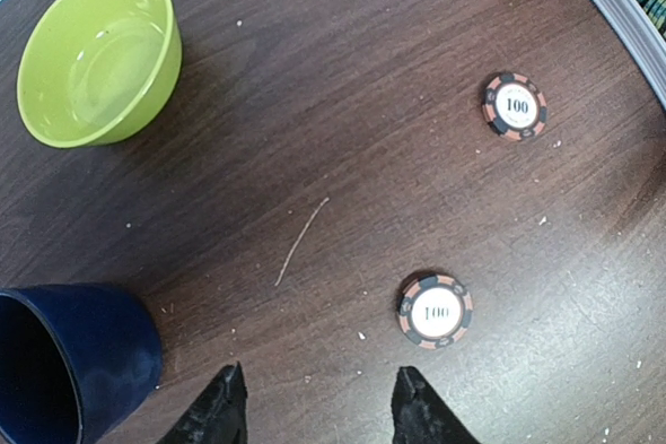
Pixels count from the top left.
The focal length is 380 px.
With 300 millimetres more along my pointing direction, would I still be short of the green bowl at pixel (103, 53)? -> Nope
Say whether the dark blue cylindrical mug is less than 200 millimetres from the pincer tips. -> Yep
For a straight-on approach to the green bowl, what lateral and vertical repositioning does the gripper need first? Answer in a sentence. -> Lining the jaws up with the green bowl requires a translation of 145 millimetres left and 80 millimetres up.
